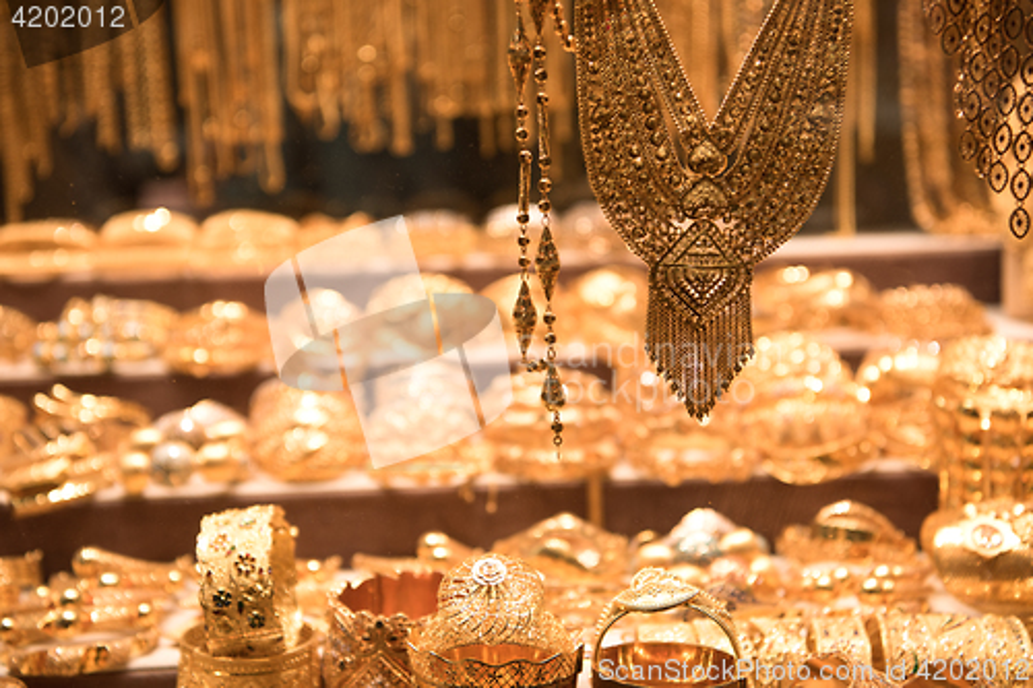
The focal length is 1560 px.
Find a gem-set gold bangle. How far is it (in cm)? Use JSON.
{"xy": [248, 583], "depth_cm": 63.3}
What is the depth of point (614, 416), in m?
0.840
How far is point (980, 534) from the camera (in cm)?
70.5
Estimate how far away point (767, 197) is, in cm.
64.3
